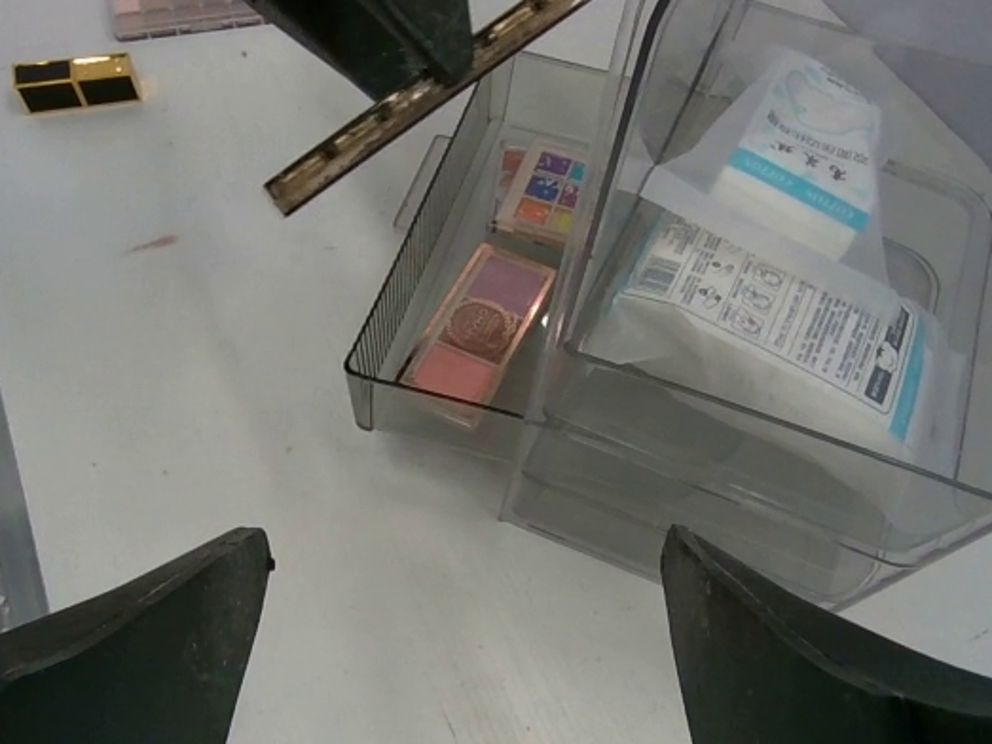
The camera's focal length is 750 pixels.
To line up with the multicolour square palette at x=543, y=194, the gripper must shift right.
The pinkish palette at x=467, y=346 sits 23.3 centimetres from the gripper's fingertips.
The along-axis distance from the fingertips to the multicolour square palette at x=543, y=194 works out to 29.2 centimetres.
